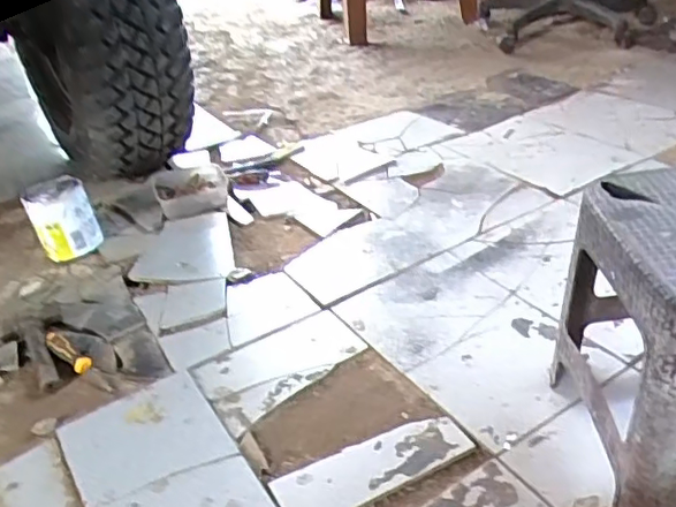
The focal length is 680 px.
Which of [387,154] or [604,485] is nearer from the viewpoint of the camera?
[604,485]

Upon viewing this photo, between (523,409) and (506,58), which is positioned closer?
(523,409)

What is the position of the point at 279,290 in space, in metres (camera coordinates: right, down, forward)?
(-0.100, 0.064, 1.174)

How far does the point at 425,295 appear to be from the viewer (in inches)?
43.86

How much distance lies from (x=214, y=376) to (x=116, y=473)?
0.619ft

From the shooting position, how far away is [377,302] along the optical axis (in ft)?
3.636

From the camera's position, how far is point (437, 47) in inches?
86.62

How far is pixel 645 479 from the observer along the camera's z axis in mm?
656

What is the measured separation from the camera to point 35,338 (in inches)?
43.80

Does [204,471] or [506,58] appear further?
[506,58]

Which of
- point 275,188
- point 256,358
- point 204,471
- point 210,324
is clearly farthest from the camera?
point 275,188

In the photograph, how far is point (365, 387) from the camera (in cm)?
96.5

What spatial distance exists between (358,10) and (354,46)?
11.4 cm

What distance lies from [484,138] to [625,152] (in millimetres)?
321

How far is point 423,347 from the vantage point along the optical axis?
1.019 m

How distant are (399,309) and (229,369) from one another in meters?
0.279

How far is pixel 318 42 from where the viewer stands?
7.924 feet

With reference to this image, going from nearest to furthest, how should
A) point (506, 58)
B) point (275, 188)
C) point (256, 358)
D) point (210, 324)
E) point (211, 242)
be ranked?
point (256, 358), point (210, 324), point (211, 242), point (275, 188), point (506, 58)

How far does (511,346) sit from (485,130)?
0.797 meters

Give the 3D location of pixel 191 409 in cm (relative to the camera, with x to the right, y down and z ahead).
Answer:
(-20.1, 21.5, 95.3)

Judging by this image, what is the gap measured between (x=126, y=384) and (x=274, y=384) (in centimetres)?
22.8

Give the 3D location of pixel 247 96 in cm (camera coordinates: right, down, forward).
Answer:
(-27.3, -47.2, 207.4)

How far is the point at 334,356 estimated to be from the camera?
1022 mm
